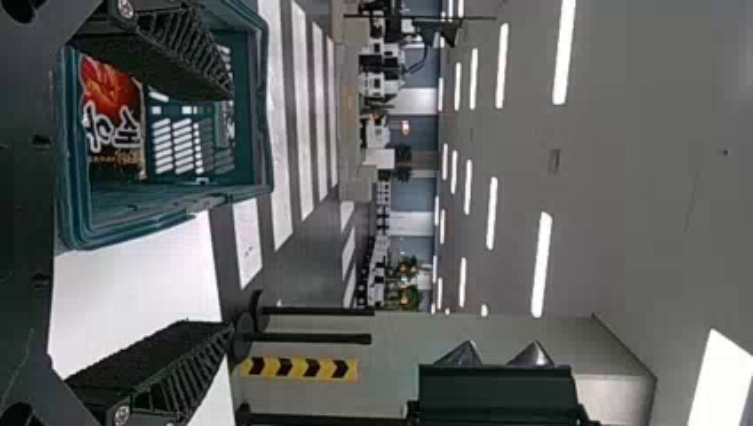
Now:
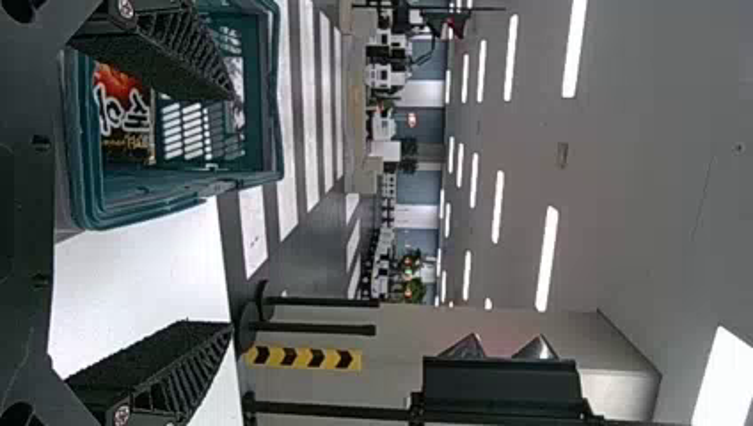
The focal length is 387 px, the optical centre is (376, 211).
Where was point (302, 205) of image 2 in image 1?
[297, 213]
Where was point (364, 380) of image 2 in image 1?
[361, 390]
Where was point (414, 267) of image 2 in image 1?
[410, 274]
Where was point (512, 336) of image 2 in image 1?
[507, 342]
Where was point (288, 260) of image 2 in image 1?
[283, 269]
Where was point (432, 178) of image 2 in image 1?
[426, 185]
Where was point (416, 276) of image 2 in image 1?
[412, 283]
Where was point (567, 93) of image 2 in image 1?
[557, 100]
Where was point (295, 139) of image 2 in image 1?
[289, 146]
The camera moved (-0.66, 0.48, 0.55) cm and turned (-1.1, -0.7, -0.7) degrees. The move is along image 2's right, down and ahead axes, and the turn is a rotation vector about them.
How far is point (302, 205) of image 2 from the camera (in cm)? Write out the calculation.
Same point in image 1: (297, 213)
Lens distortion: small
Corrected for the turn = (297, 213) rotated by (1.1, 0.7, 0.7) degrees = (302, 205)
Shift in x = 302 - 302 = 0 px, too small to triangulate
Depth by eye: about 402.3 cm
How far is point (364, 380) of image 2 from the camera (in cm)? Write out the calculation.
Same point in image 1: (361, 390)
Lens distortion: small
Corrected for the turn = (361, 390) rotated by (1.1, 0.7, 0.7) degrees = (364, 381)
Shift in y = 381 - 380 = 1 px, too small to triangulate
Depth by eye: about 257.3 cm
